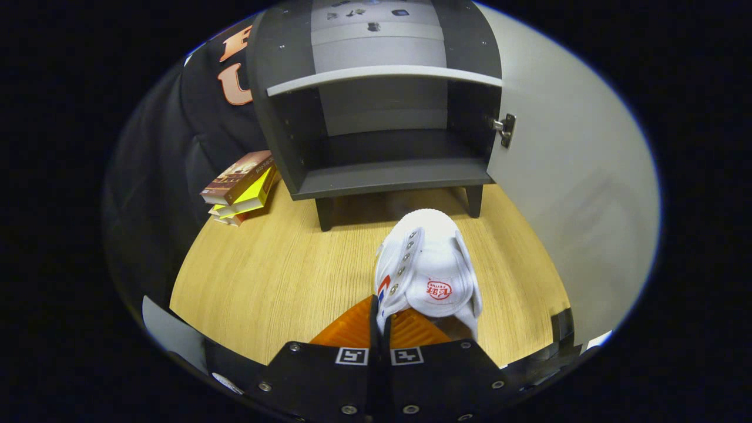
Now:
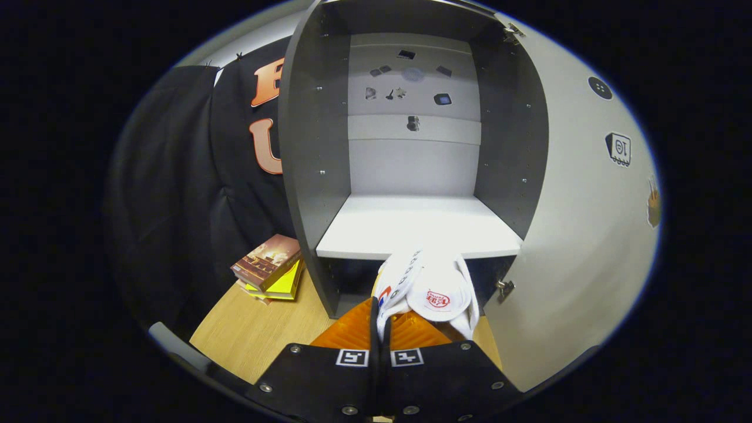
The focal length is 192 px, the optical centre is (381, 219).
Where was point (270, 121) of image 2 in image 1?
[238, 64]
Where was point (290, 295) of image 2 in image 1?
[259, 202]
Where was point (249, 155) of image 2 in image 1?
[220, 96]
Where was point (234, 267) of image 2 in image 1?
[203, 191]
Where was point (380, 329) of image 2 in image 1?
on the gripper
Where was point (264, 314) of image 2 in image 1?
[234, 237]
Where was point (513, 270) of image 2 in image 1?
[505, 104]
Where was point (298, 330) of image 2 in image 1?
[268, 244]
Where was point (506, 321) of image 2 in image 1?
[522, 169]
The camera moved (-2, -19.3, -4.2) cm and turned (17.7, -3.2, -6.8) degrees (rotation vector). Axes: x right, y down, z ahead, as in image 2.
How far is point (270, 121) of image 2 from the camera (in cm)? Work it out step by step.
Match in image 1: (238, 64)
Lens distortion: too large to triangulate
Depth by eye ≈ 55.1 cm
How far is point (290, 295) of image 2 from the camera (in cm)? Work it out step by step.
Match in image 1: (259, 202)
Lens distortion: too large to triangulate
Depth by eye ≈ 44.9 cm
